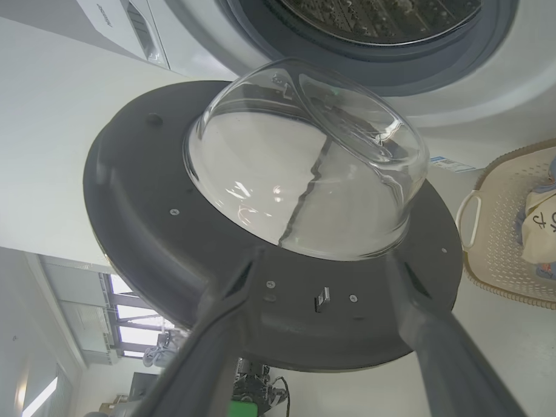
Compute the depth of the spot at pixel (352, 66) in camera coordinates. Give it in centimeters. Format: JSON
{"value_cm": 45.0}
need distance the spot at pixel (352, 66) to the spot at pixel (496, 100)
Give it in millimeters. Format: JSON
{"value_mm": 210}
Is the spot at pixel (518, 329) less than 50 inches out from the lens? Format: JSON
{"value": true}
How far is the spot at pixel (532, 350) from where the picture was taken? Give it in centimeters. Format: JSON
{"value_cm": 45.9}
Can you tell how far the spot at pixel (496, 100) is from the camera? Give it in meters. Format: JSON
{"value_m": 0.382}
